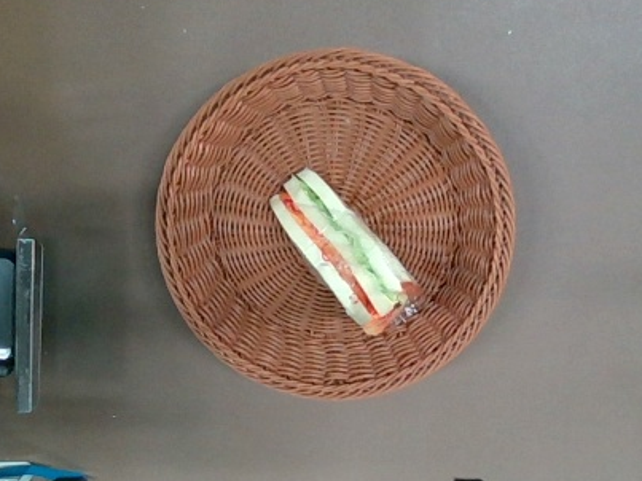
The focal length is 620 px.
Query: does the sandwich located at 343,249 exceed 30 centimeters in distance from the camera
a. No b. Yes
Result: b
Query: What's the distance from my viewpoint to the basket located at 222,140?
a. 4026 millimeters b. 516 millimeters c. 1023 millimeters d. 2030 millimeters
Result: b
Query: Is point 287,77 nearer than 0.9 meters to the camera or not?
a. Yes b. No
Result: a
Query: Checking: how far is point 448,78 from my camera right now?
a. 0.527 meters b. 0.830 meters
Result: a
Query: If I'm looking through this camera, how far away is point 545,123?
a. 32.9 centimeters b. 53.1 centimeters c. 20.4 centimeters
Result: b
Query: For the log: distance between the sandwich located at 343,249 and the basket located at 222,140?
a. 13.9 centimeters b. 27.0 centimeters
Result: a
